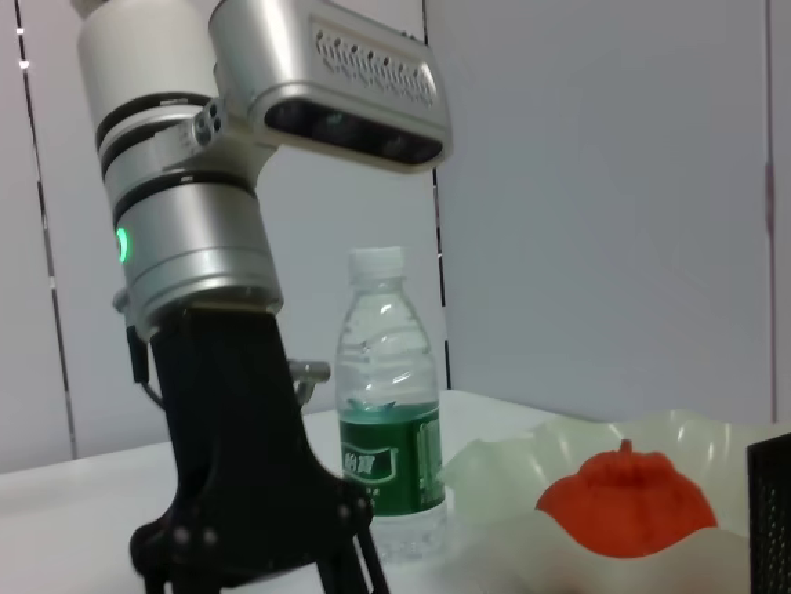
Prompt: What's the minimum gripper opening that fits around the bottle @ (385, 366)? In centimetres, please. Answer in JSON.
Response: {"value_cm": 5.8}

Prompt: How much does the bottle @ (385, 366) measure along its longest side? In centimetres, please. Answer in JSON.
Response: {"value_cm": 17.7}

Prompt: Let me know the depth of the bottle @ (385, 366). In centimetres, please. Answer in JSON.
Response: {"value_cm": 47.0}

